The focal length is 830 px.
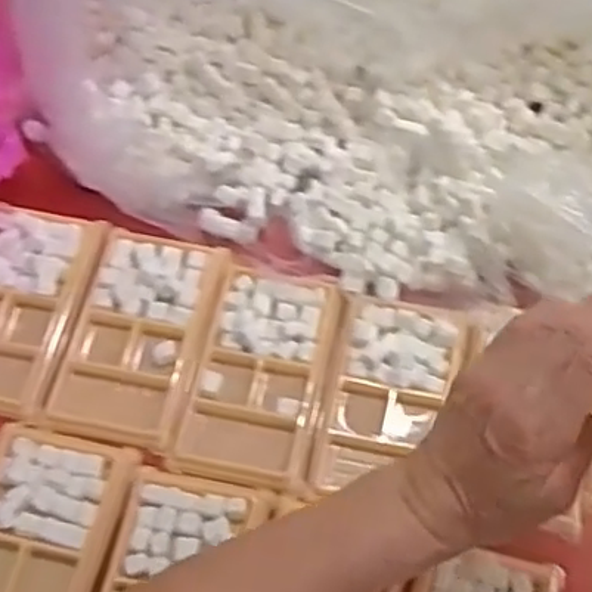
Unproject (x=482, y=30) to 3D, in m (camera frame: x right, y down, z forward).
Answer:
(0.134, -0.190, 0.586)

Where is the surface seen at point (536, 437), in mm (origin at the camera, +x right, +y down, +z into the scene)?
(99, 58, 329)

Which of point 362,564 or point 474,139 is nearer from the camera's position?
point 362,564

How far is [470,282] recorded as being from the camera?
0.519 metres

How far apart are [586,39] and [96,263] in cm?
37.6

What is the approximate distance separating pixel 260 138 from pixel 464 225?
154 millimetres

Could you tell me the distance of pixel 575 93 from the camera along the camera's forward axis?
0.580 metres

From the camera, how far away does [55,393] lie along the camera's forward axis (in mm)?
511

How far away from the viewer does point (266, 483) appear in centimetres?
48.7

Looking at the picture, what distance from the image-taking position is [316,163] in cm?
56.5

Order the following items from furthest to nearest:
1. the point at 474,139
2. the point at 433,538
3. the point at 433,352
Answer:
the point at 474,139 > the point at 433,352 > the point at 433,538

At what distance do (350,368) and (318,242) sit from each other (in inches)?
3.52

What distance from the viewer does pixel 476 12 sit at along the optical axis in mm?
577

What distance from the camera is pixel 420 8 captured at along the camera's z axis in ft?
1.890

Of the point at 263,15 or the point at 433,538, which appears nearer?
the point at 433,538

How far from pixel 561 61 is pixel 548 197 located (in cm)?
17.2

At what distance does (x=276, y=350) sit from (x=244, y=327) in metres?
0.025

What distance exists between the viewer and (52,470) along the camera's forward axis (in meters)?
0.488

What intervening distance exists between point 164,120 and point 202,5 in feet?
0.281

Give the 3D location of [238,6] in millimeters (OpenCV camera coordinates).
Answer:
(-38, -201, 584)

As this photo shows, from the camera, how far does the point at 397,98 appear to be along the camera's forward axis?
570mm

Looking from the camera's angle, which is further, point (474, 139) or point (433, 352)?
point (474, 139)

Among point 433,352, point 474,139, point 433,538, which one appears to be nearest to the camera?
point 433,538
